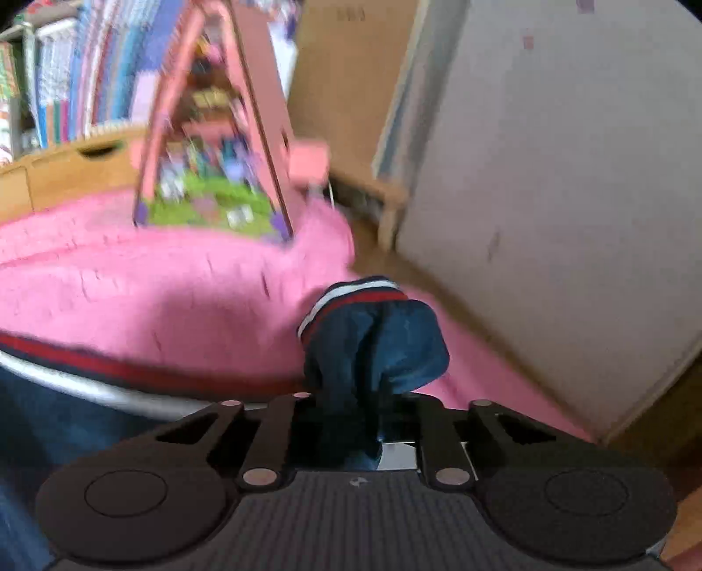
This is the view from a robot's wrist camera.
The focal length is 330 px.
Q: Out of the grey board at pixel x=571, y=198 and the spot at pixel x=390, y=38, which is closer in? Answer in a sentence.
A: Pretty sure it's the grey board at pixel x=571, y=198.
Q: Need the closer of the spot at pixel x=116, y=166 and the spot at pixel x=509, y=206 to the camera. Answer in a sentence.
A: The spot at pixel x=509, y=206 is nearer.
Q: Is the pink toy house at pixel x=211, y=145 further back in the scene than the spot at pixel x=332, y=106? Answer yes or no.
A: no
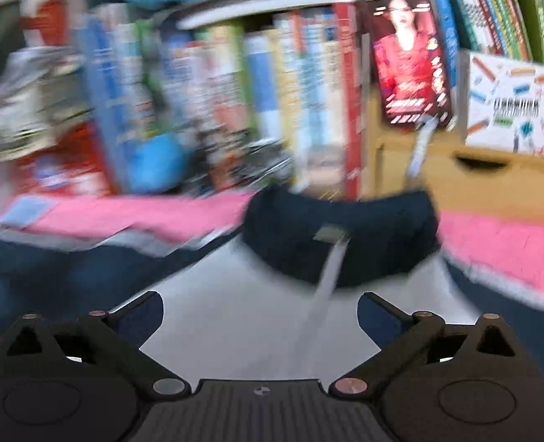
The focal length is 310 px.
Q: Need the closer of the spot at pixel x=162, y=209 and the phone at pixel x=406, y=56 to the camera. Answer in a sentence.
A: The phone at pixel x=406, y=56 is nearer.
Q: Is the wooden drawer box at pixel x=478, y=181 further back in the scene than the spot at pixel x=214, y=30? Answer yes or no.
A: no
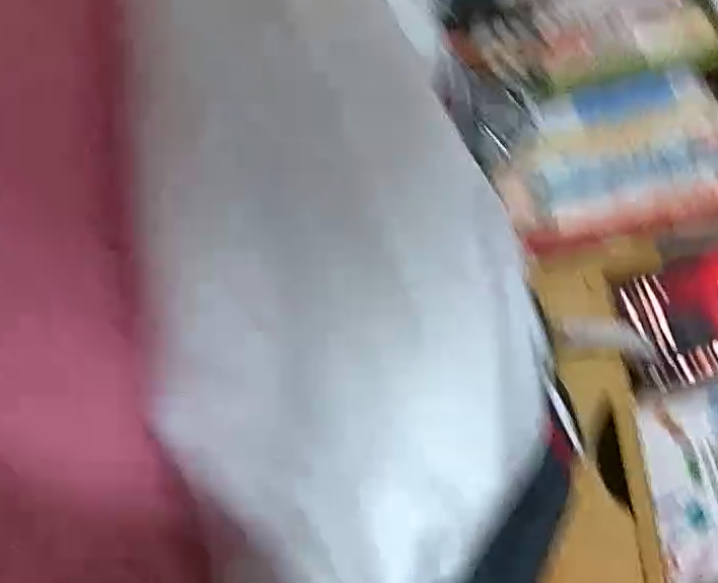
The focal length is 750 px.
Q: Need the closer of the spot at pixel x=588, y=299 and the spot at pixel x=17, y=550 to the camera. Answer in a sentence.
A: The spot at pixel x=17, y=550 is nearer.
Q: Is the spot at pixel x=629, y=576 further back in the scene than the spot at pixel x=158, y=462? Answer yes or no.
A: yes
